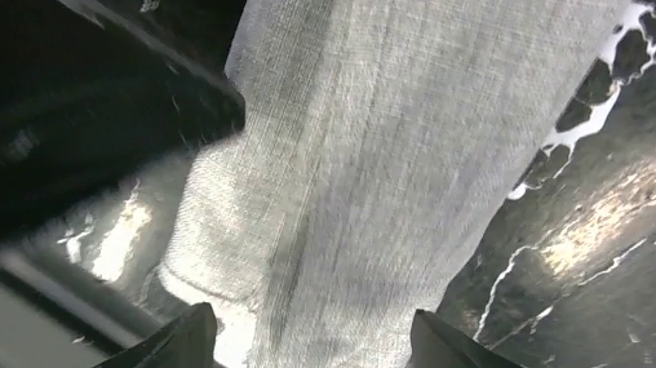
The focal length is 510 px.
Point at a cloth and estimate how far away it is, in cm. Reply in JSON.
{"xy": [404, 70], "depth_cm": 12.4}
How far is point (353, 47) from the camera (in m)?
0.122
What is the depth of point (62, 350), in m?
0.259
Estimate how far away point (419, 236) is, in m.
0.143
